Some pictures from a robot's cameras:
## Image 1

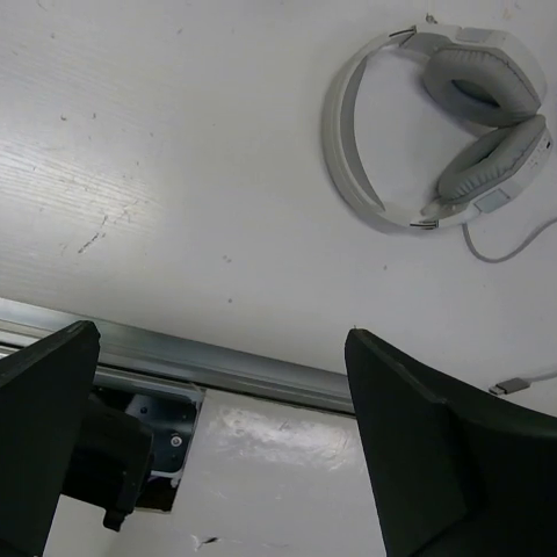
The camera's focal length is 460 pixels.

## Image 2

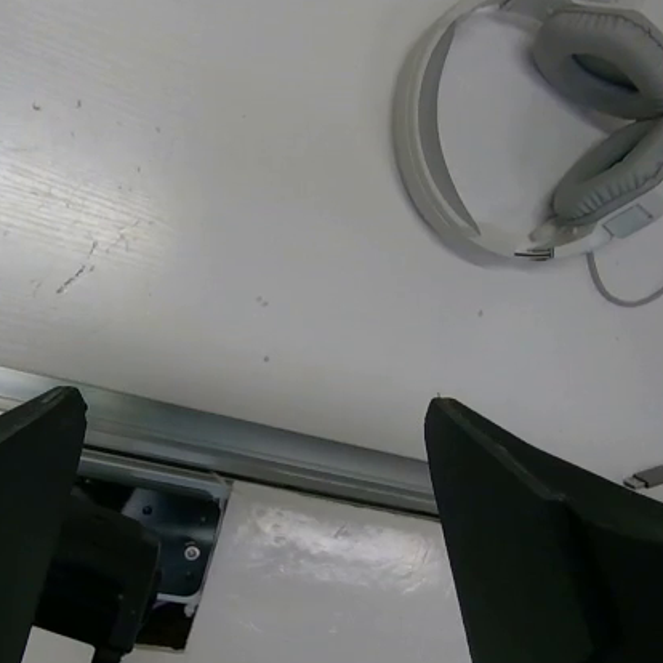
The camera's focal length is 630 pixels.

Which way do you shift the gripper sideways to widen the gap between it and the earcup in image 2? left
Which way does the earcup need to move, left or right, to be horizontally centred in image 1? left
